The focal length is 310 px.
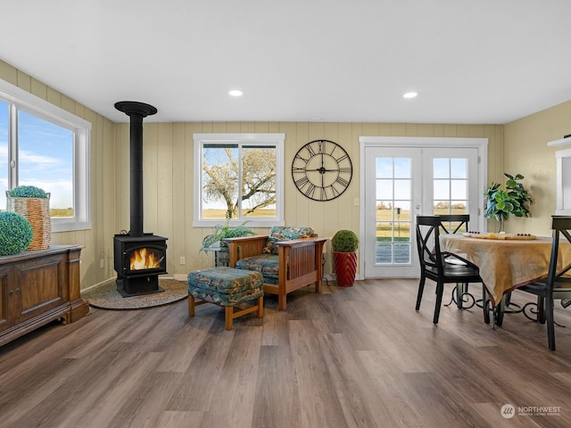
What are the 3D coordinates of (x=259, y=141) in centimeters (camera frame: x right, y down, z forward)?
(-39, -108, 452)

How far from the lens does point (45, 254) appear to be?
2566 millimetres

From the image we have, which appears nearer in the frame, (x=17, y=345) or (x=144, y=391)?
(x=144, y=391)

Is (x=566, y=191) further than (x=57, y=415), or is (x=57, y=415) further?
(x=566, y=191)

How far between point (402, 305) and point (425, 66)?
242cm

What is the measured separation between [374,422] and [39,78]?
407 centimetres

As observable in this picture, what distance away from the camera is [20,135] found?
3027mm

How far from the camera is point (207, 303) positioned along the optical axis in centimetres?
339

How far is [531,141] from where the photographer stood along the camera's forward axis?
164 inches

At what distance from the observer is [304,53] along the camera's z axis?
260 centimetres

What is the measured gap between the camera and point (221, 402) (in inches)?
64.8

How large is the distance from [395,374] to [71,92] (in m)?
4.17

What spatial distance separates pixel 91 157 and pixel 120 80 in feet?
4.55

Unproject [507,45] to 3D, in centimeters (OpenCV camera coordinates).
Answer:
(179, -136, 246)

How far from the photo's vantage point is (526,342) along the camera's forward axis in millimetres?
2373

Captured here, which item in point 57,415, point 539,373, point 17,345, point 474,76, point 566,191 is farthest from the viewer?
point 566,191

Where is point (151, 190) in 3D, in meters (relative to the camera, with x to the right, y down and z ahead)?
(-1.98, -0.35, 4.52)

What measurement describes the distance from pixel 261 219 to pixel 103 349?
266 centimetres

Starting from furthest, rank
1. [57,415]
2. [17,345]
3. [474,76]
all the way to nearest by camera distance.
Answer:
[474,76] > [17,345] > [57,415]

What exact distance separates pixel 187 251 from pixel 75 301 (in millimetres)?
1758

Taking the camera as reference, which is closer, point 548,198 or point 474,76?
point 474,76

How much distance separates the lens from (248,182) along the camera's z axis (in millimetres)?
4609

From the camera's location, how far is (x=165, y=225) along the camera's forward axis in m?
4.52
